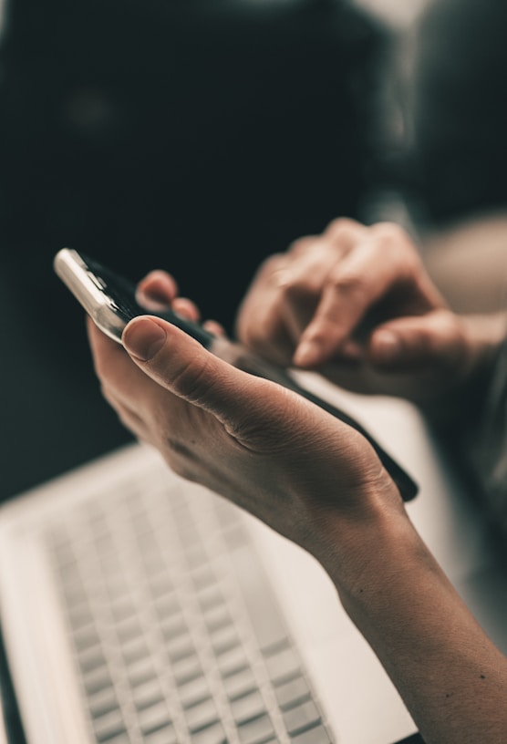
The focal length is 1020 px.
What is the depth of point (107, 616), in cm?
42.1
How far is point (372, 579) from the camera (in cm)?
32.4
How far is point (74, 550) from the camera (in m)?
0.449
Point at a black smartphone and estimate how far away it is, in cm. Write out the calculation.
Pixel: (125, 305)
Endpoints: (54, 262), (418, 489)
Apparent size = sqrt((418 - 54)**2 + (489 - 262)**2) = 429 px
Actual size ~ 14.3 cm
Distance = focal length * actual size / apparent size = 1020 * 14.3 / 429 = 34.0 cm
